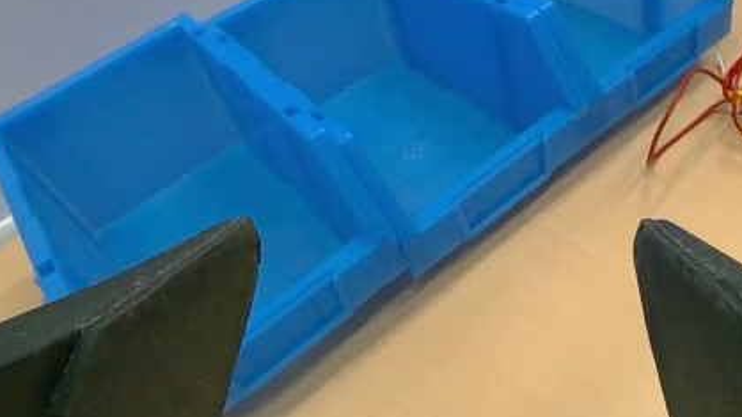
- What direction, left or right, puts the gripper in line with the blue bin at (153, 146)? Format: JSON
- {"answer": "left"}
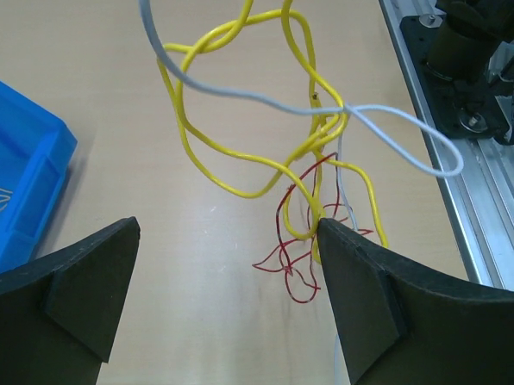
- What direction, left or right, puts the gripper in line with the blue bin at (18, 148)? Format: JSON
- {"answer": "left"}
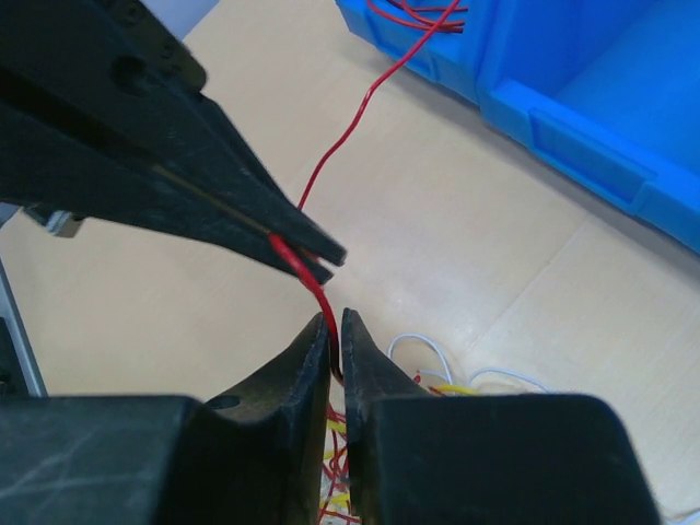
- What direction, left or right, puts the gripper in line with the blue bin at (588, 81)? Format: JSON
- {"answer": "right"}
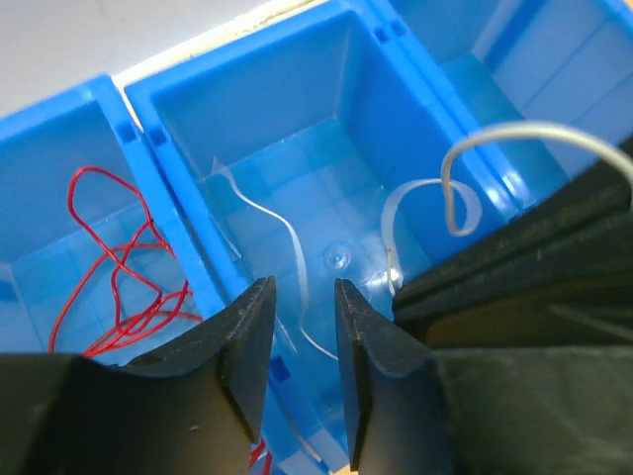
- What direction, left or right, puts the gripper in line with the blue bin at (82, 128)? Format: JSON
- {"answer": "left"}
